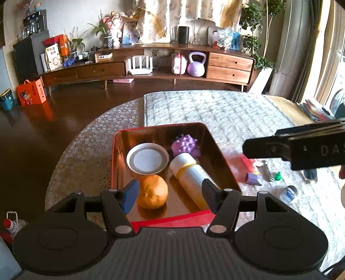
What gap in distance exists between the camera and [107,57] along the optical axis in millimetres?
1433

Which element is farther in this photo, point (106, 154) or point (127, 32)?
point (127, 32)

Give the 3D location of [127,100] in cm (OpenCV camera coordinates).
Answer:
(-42.9, -42.1, 152.0)

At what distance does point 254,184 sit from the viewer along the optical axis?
0.286 m

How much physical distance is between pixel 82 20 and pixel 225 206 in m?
2.240

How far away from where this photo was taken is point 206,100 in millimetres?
527

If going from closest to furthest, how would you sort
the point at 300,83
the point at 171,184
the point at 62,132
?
the point at 171,184
the point at 62,132
the point at 300,83

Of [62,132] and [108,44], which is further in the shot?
[108,44]

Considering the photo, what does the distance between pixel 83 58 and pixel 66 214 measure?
2059mm

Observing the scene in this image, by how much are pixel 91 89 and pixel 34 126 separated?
2.673 feet

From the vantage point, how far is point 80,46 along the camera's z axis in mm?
1531

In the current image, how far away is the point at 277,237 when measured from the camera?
0.146ft

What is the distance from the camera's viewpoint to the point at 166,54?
170.9 centimetres

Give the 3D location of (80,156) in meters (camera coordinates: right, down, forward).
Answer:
(-0.209, 0.030, 0.330)

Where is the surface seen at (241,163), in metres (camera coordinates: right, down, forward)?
(0.156, 0.043, 0.332)

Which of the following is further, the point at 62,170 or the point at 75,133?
the point at 75,133

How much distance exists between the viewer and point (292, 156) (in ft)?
0.280

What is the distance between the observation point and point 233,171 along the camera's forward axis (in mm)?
315

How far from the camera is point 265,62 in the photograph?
4.605ft

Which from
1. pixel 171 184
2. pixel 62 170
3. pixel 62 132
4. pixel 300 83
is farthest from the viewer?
pixel 300 83

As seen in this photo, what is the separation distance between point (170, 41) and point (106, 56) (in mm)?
738

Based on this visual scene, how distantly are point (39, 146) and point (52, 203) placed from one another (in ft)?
3.948

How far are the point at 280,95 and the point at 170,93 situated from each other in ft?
5.860
